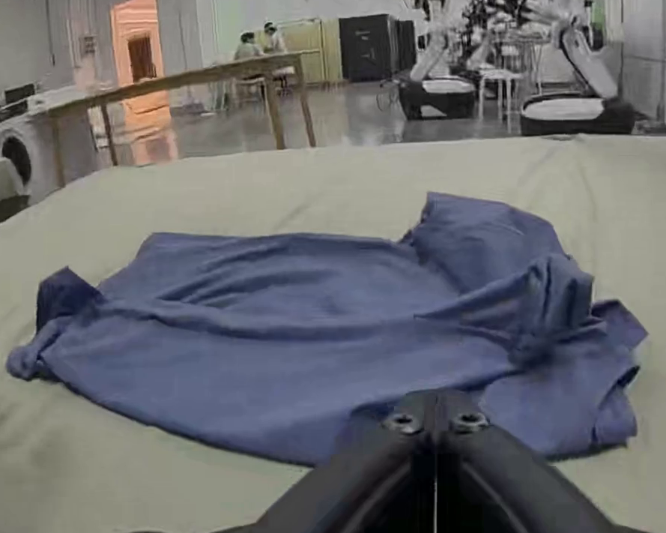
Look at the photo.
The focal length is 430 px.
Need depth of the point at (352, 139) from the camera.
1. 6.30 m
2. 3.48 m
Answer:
2
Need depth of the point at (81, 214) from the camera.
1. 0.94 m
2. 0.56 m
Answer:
1
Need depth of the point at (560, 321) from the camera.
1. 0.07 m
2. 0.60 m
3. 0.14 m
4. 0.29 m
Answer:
4
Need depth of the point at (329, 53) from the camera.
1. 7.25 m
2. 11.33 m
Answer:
1
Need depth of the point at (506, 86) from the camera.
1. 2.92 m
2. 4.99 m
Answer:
1
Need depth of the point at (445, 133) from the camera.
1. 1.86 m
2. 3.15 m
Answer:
2
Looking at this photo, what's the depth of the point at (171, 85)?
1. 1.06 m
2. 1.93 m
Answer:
2
